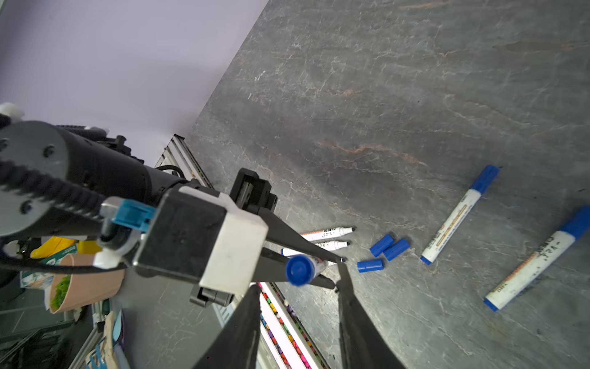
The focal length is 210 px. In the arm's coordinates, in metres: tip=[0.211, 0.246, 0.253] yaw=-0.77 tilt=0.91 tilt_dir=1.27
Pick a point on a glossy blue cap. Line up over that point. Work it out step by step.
Glossy blue cap: at (386, 241)
Where the gripper would land: (379, 264)
Error right in the image ≈ 0.012 m
Error up in the image ≈ 0.028 m
Image right, in the arm's axes = (cos(yaw), sin(yaw)) = (cos(-0.77), sin(-0.77)) = (0.718, -0.696)
Image up, in the arm's axes = (-sin(yaw), cos(yaw)) = (0.696, 0.718)
Move = error right × image right + error up × image up = 0.012 × (0.718, -0.696) + 0.028 × (0.696, 0.718) = (0.028, 0.012) m
Goal = tip + move = (0.211, 0.246) + (0.028, 0.012) = (0.239, 0.258) m
Distance to move = √(0.028² + 0.012²) = 0.030 m
Lined up before the move (within 0.02 m)? 0.030 ≥ 0.02, so no
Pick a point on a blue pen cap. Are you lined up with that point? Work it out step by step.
Blue pen cap: at (490, 172)
Where the gripper would land: (379, 264)
Error right in the image ≈ 0.139 m
Error up in the image ≈ 0.100 m
Image right, in the arm's axes = (cos(yaw), sin(yaw)) = (cos(-0.77), sin(-0.77)) = (0.718, -0.696)
Image up, in the arm's axes = (-sin(yaw), cos(yaw)) = (0.696, 0.718)
Move = error right × image right + error up × image up = 0.139 × (0.718, -0.696) + 0.100 × (0.696, 0.718) = (0.169, -0.025) m
Goal = tip + move = (0.211, 0.246) + (0.169, -0.025) = (0.380, 0.221) m
Distance to move = √(0.169² + (-0.025)²) = 0.171 m
Lined up (within 0.02 m)? 0.171 ≥ 0.02, so no
